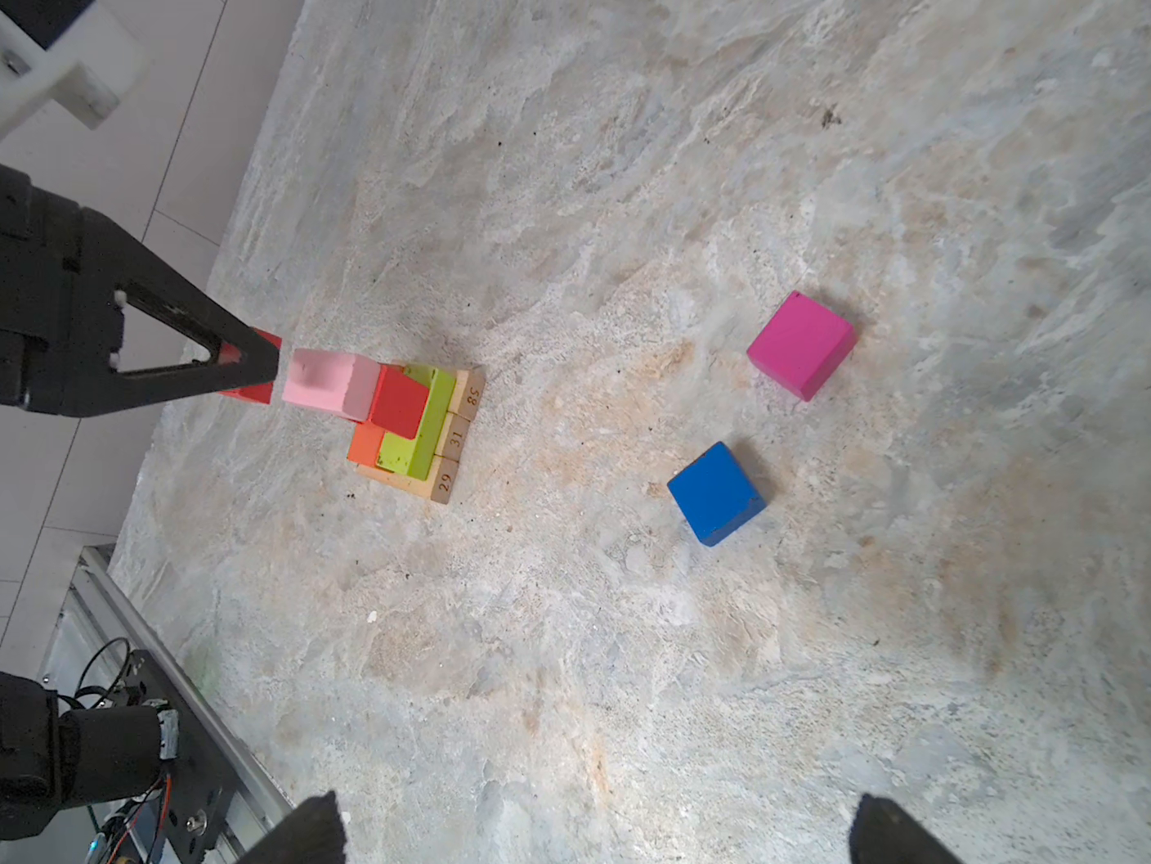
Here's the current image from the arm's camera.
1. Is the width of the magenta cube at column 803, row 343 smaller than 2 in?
yep
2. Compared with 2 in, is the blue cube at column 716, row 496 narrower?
yep
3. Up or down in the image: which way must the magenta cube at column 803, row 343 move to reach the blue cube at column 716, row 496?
down
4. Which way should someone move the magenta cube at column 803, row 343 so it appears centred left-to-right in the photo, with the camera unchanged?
left
